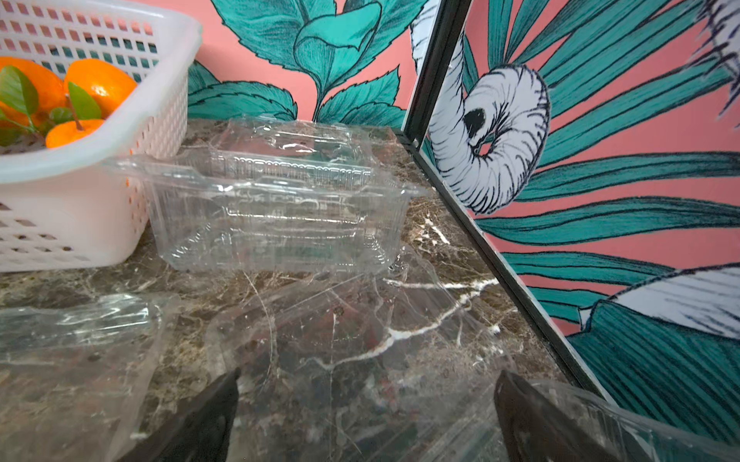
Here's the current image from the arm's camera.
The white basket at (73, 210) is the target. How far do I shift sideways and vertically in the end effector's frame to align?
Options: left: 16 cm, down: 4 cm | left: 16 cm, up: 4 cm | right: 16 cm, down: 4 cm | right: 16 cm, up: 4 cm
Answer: left: 16 cm, up: 4 cm
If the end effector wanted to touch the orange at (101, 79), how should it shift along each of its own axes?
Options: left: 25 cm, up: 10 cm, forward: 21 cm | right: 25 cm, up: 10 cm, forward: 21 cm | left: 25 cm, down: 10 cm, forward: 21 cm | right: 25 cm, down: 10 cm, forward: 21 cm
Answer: left: 25 cm, up: 10 cm, forward: 21 cm
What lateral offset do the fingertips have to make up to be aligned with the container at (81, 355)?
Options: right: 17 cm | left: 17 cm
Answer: left: 17 cm
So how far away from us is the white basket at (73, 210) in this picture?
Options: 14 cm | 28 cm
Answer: 14 cm
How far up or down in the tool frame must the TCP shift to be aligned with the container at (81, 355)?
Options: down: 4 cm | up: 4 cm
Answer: down: 4 cm
